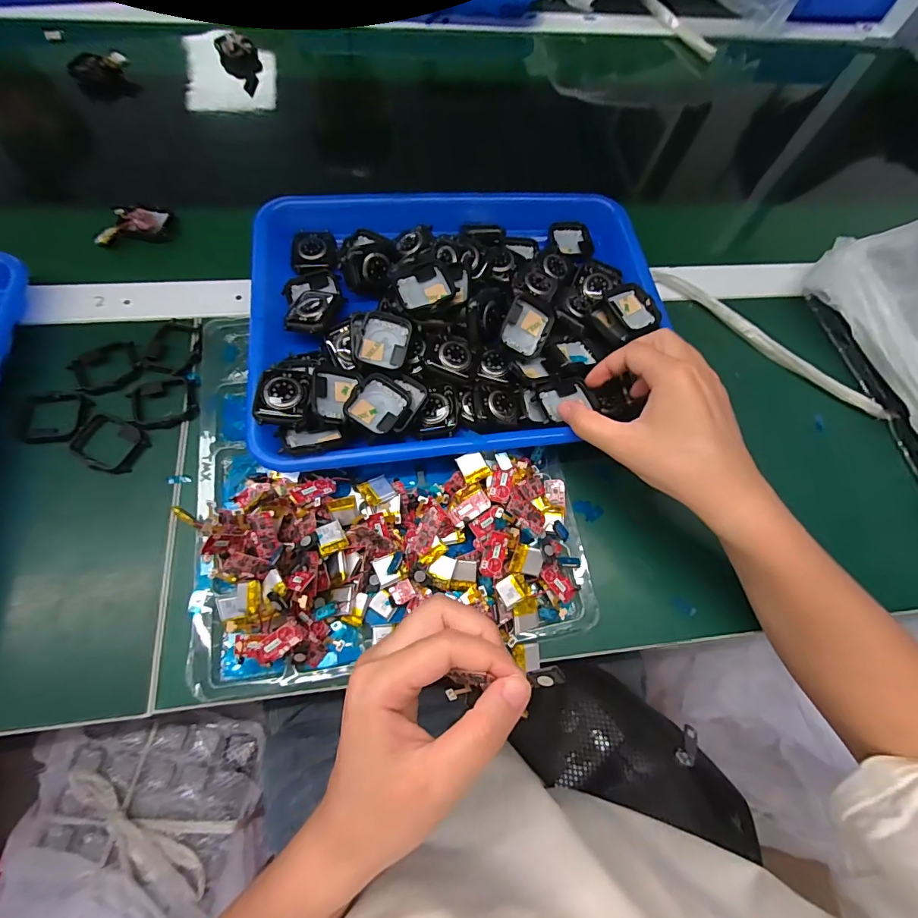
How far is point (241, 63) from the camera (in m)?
0.481
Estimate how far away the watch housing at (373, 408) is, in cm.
30.0
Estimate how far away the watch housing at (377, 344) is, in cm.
31.3
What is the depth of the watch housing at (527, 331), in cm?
32.9
